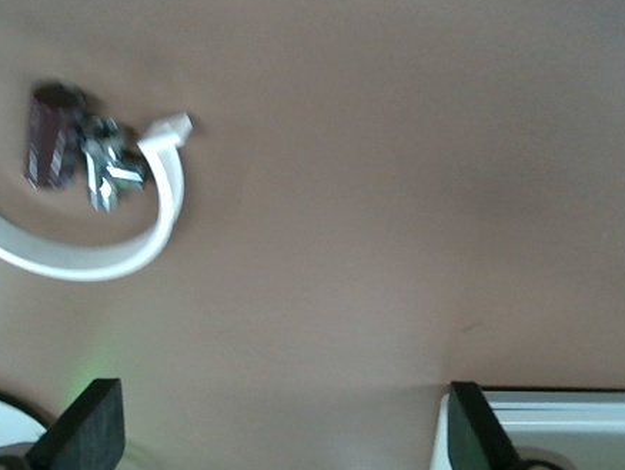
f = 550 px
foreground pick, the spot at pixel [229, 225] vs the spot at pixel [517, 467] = spot at pixel [517, 467]
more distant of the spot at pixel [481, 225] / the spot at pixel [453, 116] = spot at pixel [481, 225]
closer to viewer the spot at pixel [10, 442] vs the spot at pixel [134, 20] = spot at pixel [134, 20]
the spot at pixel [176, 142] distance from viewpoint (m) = 0.317
